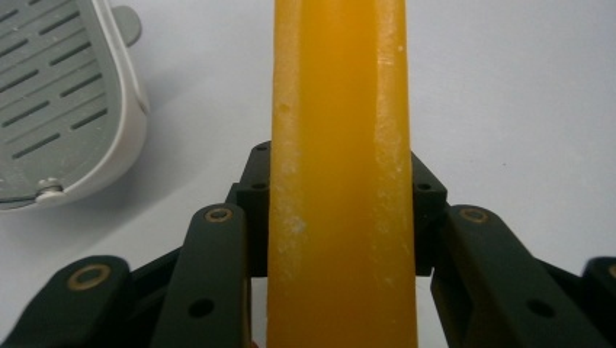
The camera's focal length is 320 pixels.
point (536, 232) depth estimate = 195 mm.
depth of point (401, 116) = 77 mm.
depth reading for point (132, 313) = 61 mm.
point (199, 119) distance from viewpoint = 182 mm.
point (329, 237) depth estimate = 72 mm.
Euclidean distance point (199, 119) to point (536, 232) = 217 mm.
point (18, 271) observed depth = 156 mm.
